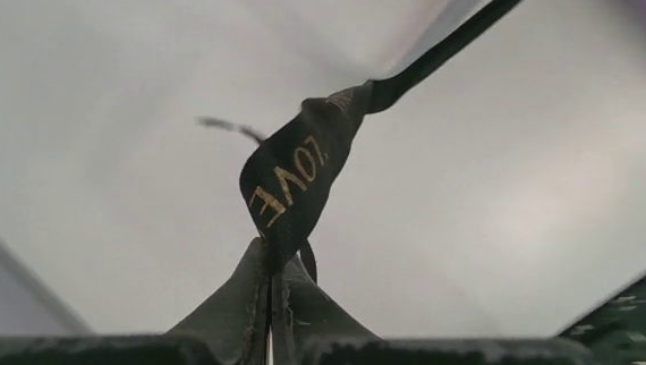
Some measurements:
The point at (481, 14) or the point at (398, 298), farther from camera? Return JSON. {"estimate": "point at (398, 298)"}
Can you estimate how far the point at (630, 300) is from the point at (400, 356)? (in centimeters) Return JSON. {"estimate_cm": 41}
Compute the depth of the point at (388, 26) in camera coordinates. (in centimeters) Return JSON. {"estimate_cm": 35}
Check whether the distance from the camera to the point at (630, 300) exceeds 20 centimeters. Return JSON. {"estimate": true}
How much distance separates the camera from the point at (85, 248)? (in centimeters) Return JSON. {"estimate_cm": 43}
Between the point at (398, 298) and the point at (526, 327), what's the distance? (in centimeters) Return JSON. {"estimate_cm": 10}
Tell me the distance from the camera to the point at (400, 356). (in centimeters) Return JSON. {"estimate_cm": 3}
